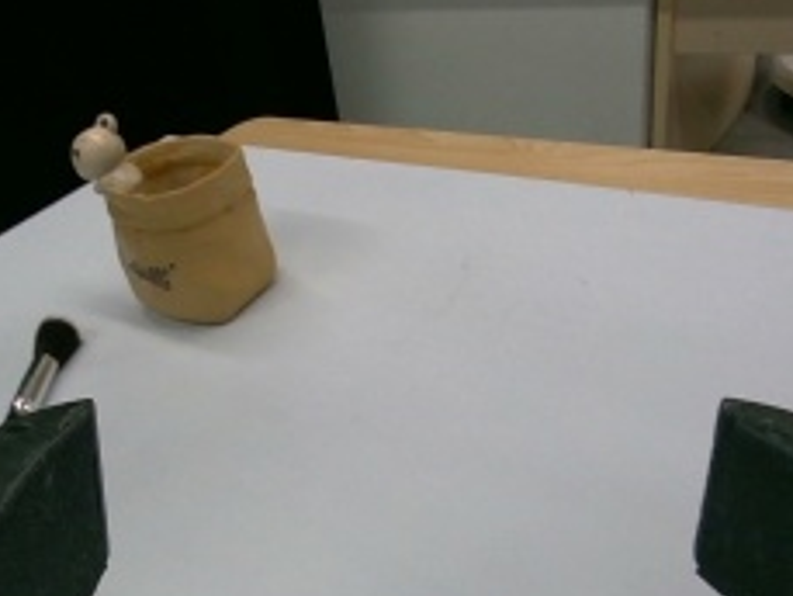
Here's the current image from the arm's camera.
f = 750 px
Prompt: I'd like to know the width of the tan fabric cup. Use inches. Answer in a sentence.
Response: From the image, the width of the tan fabric cup is estimated at 3.0 inches.

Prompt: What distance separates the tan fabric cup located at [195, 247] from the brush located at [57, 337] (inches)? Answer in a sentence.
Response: In the real scene, the tan fabric cup located at [195, 247] and the brush located at [57, 337] are separated by 3.8 inches, point to point.

